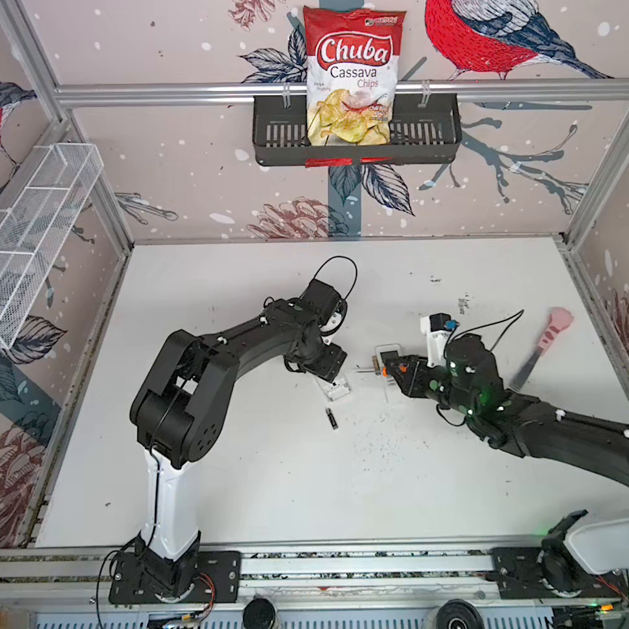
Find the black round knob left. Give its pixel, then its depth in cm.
(260, 620), 62.3 cm
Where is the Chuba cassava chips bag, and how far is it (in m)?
(351, 57), 0.843 m
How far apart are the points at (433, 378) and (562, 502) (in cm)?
35.1
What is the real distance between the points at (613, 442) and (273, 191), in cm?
89.8
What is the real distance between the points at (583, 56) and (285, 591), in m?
1.11
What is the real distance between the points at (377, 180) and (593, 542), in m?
0.83
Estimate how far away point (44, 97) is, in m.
0.93
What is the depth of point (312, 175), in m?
1.15
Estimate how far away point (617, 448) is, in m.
0.50
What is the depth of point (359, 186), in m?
1.17
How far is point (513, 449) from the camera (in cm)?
64.3
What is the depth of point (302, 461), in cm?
86.2
